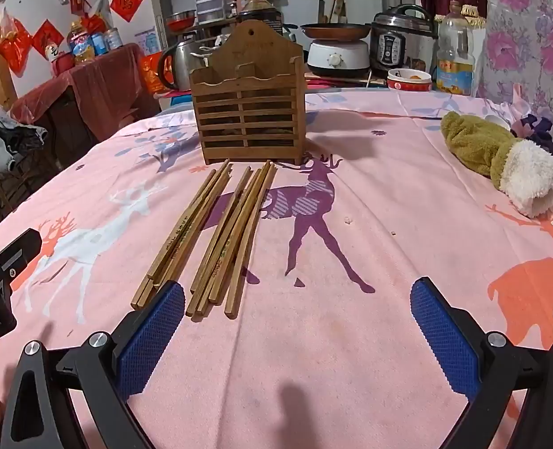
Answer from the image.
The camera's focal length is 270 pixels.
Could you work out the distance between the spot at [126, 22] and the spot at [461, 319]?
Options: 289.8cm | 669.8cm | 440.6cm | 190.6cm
289.8cm
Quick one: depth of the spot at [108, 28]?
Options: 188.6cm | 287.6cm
188.6cm
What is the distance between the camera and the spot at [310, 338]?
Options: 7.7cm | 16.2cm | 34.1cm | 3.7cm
16.2cm
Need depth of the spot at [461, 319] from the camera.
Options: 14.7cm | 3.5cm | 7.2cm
7.2cm
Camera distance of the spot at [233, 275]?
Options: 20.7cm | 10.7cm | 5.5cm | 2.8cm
20.7cm
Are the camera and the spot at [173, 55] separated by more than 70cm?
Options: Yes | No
Yes
